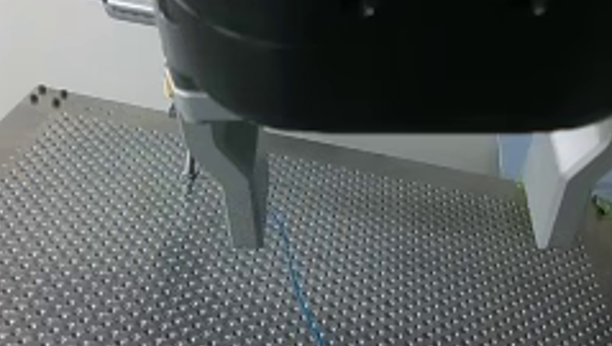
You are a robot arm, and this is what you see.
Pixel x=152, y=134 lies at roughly 106.0 cm from the camera.
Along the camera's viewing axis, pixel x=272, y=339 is 74.9 cm out.
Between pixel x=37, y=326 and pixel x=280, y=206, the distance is 33.4 cm.
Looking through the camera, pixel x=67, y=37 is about 159.3 cm away.
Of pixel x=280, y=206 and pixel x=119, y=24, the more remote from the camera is pixel x=119, y=24.
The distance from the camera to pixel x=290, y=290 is 81.8 cm.
